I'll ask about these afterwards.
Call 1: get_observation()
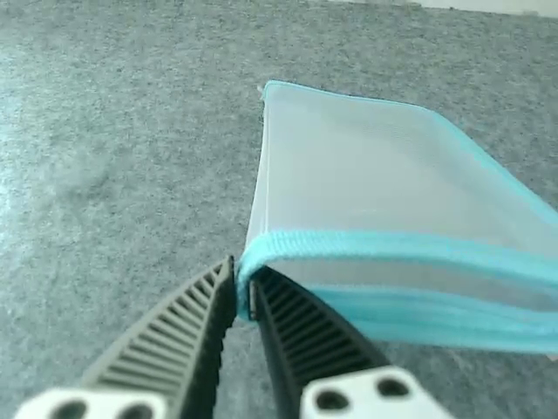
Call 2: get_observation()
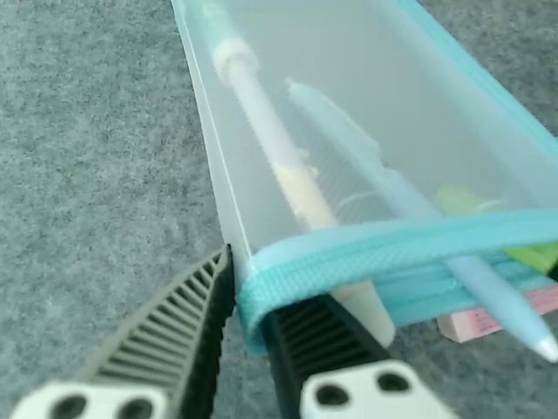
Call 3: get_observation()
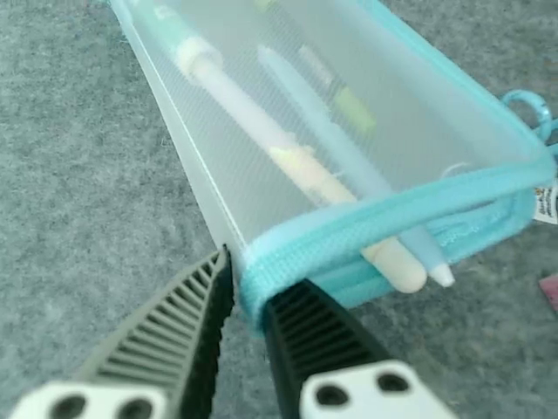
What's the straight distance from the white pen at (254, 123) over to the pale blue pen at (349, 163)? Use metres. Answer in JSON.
{"estimate_m": 0.040}

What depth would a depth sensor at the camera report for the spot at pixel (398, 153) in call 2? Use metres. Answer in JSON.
{"estimate_m": 0.180}

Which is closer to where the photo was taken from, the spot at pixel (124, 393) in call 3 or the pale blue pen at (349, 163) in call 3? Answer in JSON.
{"estimate": "spot at pixel (124, 393) in call 3"}

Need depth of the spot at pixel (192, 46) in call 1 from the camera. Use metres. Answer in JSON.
{"estimate_m": 0.333}

